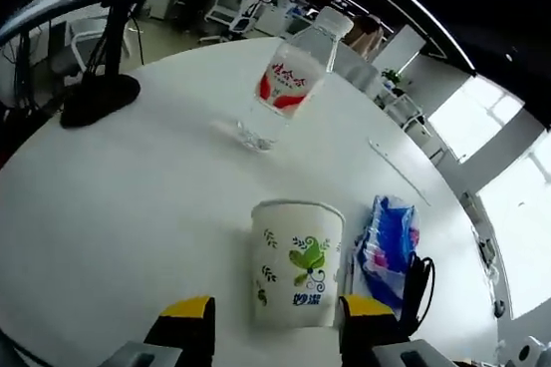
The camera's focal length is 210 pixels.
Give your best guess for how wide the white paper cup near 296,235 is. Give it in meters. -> A grasp on the white paper cup near 296,235 requires a jaw opening of about 0.057 meters.
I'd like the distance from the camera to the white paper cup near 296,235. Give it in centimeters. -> The white paper cup near 296,235 has a depth from the camera of 12.8 centimeters.
